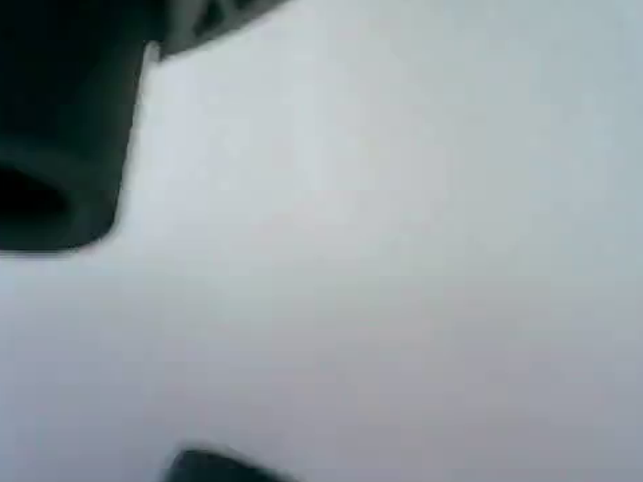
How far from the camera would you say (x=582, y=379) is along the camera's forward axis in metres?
0.191

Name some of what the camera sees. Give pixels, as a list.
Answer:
- black sleeve [14, 113]

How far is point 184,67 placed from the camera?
0.167m

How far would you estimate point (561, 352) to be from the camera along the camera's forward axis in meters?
0.188

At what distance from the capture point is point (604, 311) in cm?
18.3

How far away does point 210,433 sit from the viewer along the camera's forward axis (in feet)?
0.679

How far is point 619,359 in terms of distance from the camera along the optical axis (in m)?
0.188

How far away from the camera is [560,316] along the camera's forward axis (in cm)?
18.4

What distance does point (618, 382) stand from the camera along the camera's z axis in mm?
190
